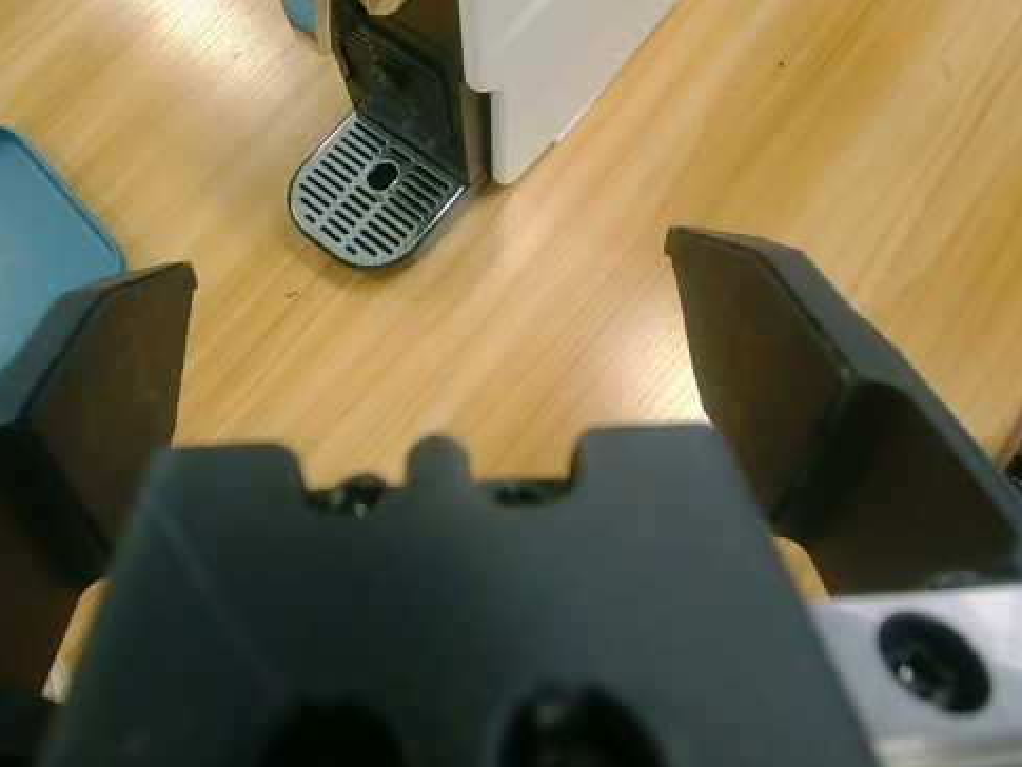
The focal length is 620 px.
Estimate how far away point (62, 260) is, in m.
0.374
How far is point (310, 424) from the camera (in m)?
0.333
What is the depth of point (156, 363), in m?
0.105
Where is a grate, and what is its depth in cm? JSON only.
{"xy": [369, 194], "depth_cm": 34.3}
